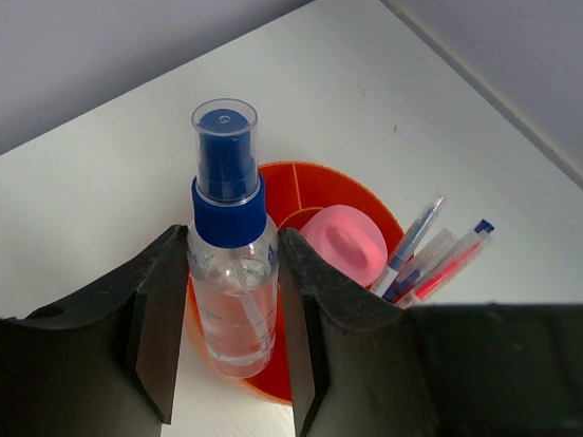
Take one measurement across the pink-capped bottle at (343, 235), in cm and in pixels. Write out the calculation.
Real size ≈ 4.0 cm
Edge pixels: (319, 211), (380, 272)
Size in the image = √((380 − 319)² + (272 − 211)²) = 86 px
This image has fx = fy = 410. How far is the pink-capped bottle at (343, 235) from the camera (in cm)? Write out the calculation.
Depth = focal length × real size / size in the image = 410 × 4.0 / 86 = 19.1 cm
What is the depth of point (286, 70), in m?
0.44
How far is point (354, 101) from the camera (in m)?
0.44
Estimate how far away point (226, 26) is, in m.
0.44
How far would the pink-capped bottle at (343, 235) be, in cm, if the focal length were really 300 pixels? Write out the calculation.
Depth = focal length × real size / size in the image = 300 × 4.0 / 86 = 14.0 cm
